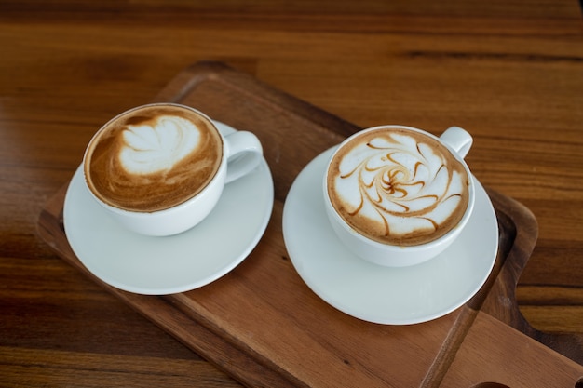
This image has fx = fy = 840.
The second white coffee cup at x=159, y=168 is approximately 9.2cm in width.
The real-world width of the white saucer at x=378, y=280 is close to 13.9cm.
